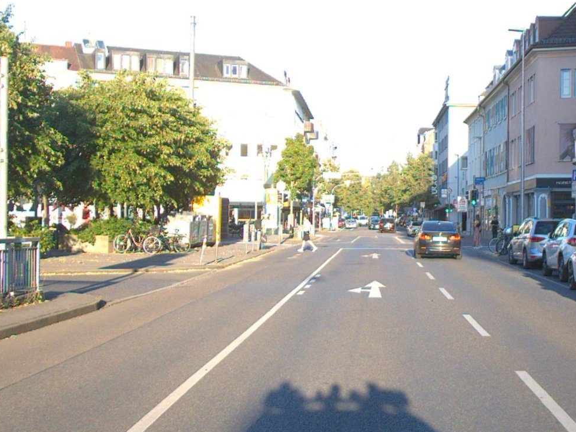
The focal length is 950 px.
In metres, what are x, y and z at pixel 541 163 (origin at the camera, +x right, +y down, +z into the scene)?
(14.82, -2.96, 54.46)

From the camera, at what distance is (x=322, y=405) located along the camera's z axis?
7820 mm

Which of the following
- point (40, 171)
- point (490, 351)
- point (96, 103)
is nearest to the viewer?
point (490, 351)

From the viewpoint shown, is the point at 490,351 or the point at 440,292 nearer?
the point at 490,351

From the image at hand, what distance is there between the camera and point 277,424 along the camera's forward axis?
283 inches

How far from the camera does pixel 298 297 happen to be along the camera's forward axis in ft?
61.8

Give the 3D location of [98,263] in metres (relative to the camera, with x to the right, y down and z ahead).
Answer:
(-6.05, 1.47, 31.57)

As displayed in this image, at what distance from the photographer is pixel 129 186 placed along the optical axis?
38245 millimetres

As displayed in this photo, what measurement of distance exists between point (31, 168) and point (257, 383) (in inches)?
931

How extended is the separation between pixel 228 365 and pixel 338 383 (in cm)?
165

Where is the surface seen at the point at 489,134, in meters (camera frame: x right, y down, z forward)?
(16.86, -6.56, 78.25)

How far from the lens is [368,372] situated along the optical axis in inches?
373

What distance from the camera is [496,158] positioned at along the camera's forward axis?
240 feet

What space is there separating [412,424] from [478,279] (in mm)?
17615

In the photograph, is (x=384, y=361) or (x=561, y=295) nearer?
(x=384, y=361)

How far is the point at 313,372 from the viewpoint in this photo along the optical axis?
9435 mm

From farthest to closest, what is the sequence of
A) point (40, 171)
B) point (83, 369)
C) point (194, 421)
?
1. point (40, 171)
2. point (83, 369)
3. point (194, 421)

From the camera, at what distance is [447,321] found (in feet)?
46.5

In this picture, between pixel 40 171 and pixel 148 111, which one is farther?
pixel 148 111

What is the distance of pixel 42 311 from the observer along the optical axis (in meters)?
15.9

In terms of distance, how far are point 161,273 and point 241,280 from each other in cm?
362

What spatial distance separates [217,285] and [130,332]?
10401mm

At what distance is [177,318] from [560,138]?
140 feet
